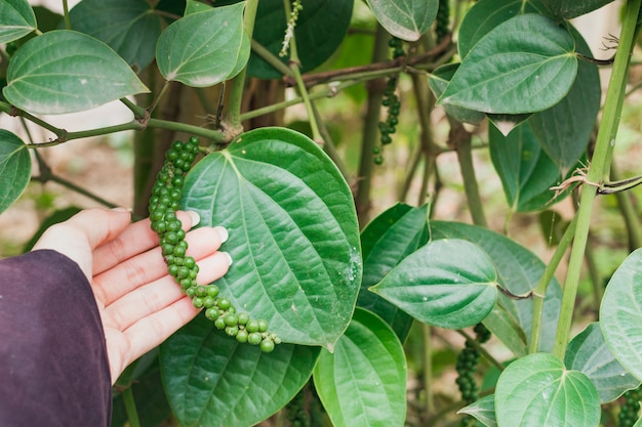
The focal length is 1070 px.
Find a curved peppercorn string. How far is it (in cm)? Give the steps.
Pixel: (186, 262)
Edge pixels: (165, 154), (241, 342)
Span in the image = √((241 − 165)² + (342 − 154)²) = 203 px
True span ≈ 10.5 cm
Distance = focal length × true span / span in the image = 1070 × 10.5 / 203 = 55.3 cm
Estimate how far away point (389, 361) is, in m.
0.596
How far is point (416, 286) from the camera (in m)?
0.546
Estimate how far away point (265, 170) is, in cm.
56.3
